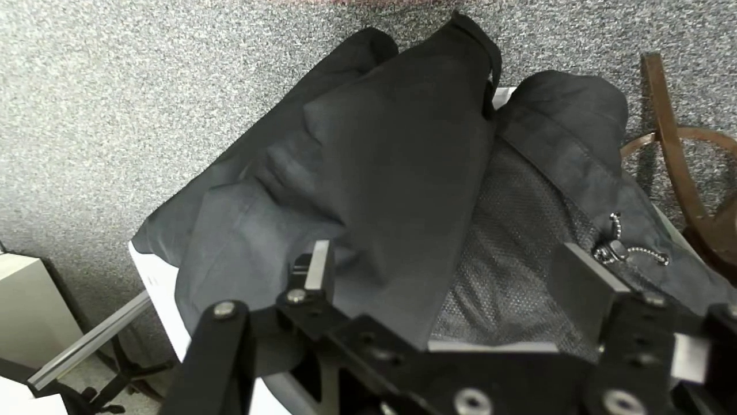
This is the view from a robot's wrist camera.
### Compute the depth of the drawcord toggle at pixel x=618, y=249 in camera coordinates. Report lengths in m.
0.249 m

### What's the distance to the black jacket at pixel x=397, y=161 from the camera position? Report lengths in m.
0.321 m

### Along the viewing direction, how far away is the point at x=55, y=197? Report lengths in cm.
176.2 cm

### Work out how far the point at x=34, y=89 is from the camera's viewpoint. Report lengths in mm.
1482 mm

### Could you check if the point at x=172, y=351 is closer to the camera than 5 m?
yes

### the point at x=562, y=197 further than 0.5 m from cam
no

